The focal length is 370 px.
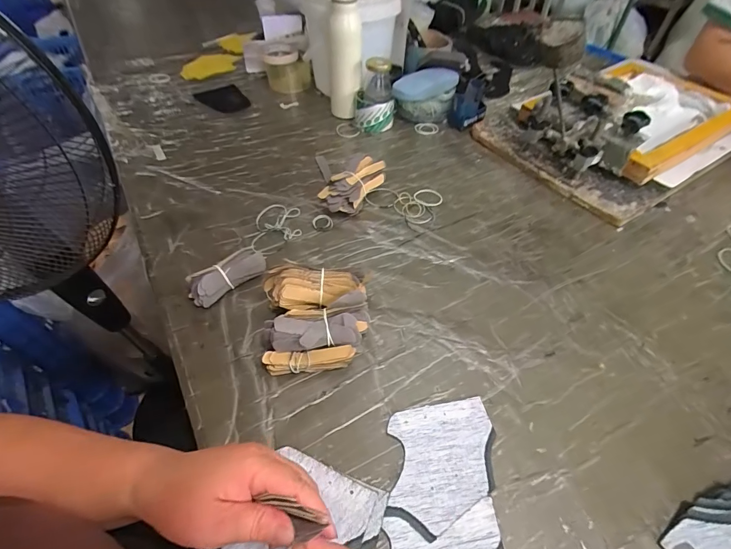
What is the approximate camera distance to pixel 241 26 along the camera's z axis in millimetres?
1170

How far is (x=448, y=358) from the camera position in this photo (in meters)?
0.434

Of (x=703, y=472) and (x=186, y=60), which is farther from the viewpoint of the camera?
(x=186, y=60)

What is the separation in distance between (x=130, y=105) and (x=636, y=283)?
3.371 feet

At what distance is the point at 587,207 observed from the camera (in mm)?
612

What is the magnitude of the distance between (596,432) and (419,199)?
40.7cm

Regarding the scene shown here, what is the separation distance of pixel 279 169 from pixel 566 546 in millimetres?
647

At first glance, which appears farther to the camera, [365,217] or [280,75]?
[280,75]

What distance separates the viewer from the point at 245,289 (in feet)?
1.645

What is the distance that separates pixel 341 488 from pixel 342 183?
1.361 ft

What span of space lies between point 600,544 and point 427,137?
695 millimetres

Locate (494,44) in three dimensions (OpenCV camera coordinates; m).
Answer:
(0.361, -0.645, 1.036)

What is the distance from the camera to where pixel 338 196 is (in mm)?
570

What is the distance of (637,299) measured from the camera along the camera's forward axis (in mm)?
491

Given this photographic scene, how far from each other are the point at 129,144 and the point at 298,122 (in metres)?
0.328

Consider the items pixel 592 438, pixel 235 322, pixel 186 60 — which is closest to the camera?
pixel 592 438

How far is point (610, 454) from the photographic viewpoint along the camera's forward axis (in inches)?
14.28

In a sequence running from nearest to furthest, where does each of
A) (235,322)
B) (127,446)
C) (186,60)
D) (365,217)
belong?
(127,446), (235,322), (365,217), (186,60)

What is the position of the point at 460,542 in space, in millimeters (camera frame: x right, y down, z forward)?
(81, 227, 314)

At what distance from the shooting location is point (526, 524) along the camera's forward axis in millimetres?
325

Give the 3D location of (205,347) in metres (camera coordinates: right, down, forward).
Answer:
(-0.187, 0.085, 0.431)

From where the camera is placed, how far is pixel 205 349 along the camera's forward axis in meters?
0.429

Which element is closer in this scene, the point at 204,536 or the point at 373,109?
the point at 204,536
